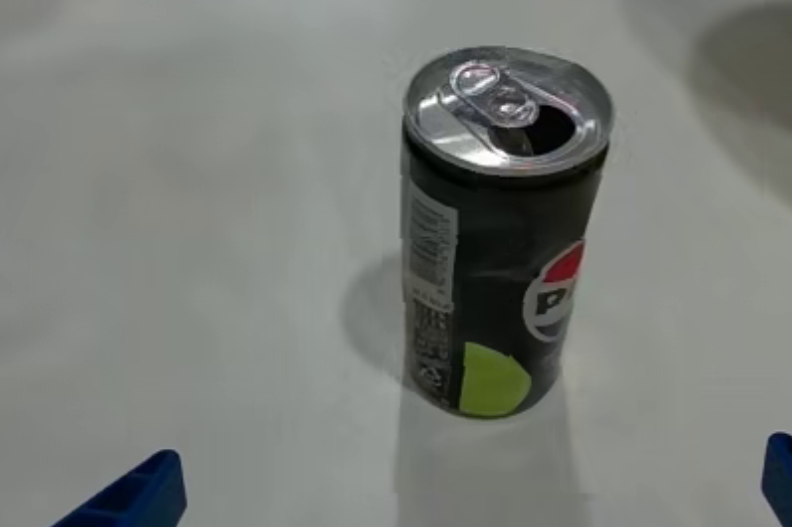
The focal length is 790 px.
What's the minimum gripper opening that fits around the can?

I'd say 1.8 in.

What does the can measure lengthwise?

Estimated 4.2 in.

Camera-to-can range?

6.8 in, roughly.

